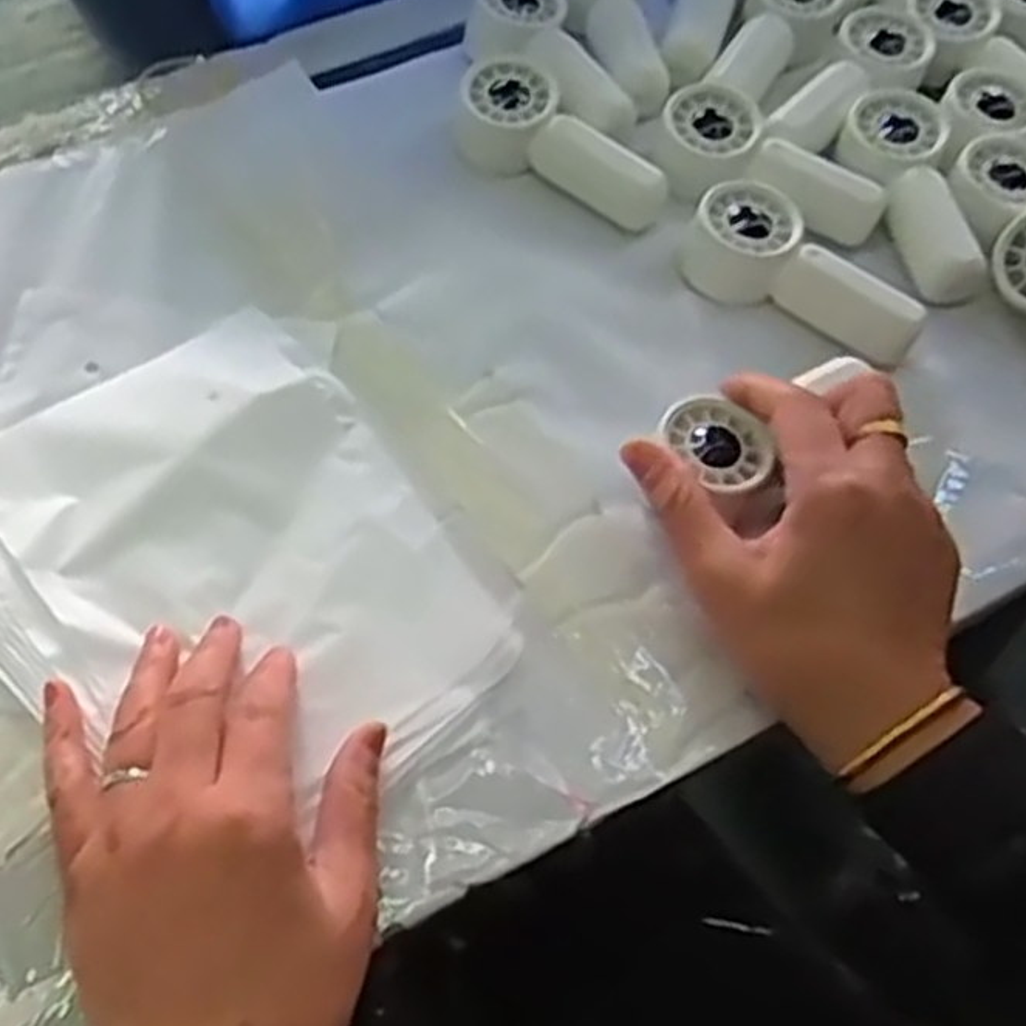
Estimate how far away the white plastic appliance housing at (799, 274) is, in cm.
54.9
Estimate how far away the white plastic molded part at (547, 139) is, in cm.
58.1
